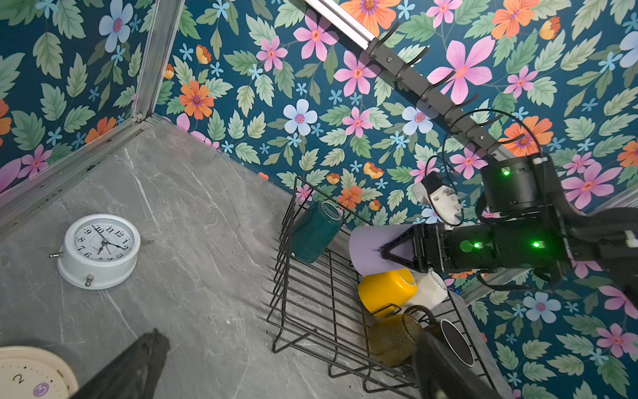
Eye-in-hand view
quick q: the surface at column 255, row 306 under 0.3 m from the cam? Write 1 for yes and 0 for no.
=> 0
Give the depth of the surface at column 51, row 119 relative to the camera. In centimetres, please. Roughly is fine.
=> Roughly 36 cm.
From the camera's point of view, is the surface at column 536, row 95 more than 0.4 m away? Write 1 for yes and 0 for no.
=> 1
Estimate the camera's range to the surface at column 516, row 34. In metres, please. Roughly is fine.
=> Its depth is about 0.59 m.
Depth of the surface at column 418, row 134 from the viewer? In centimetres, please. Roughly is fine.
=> 71 cm.
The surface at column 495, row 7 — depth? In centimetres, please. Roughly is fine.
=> Roughly 56 cm.
